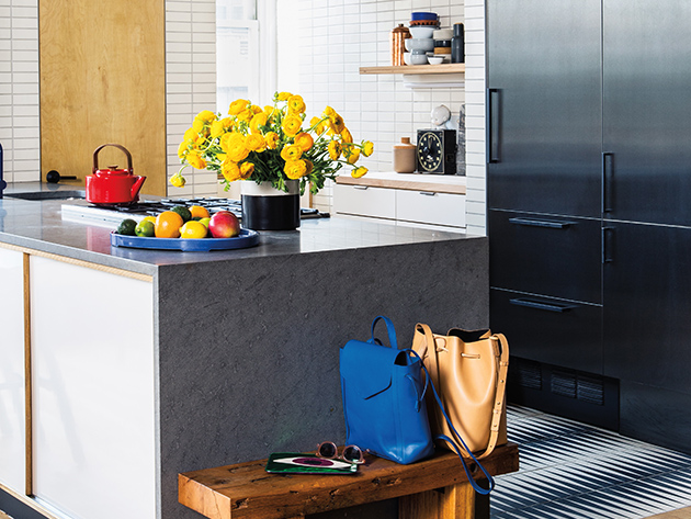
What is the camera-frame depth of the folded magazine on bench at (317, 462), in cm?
274.6
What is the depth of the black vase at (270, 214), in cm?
338.3
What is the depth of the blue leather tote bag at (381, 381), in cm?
278.7
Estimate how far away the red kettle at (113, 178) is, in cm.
388.3
